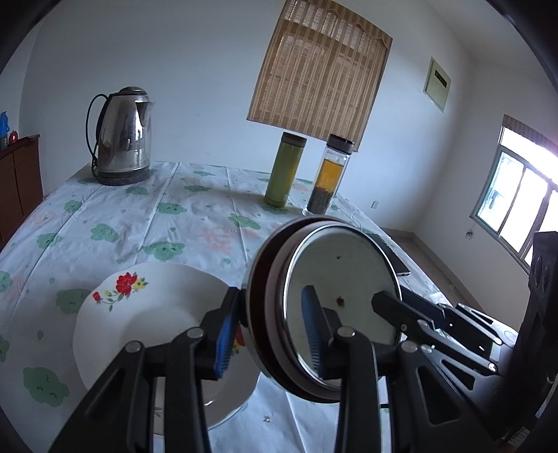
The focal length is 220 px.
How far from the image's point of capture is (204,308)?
208 millimetres

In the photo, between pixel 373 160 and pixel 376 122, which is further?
pixel 373 160

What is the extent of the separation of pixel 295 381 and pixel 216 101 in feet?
5.859

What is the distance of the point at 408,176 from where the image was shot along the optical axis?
7.526ft

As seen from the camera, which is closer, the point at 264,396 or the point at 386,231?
the point at 264,396

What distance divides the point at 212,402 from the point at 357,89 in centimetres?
229.7

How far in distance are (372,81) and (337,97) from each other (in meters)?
0.479

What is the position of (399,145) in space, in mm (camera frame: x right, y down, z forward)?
(1486, -1098, 2016)

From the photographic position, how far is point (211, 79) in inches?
49.64

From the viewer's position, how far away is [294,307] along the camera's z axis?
0.482 ft

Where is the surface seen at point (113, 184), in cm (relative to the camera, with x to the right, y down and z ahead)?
(-39.0, -13.1, 40.5)

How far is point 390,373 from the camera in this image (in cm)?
6.4

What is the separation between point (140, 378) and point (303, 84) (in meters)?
2.013

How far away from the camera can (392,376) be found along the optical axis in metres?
0.061

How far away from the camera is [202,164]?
2.177 ft

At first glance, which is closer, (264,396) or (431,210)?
(264,396)

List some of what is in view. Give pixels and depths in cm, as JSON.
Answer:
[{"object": "floral plate", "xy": [157, 313], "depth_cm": 19.3}]

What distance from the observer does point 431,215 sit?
263.8 centimetres
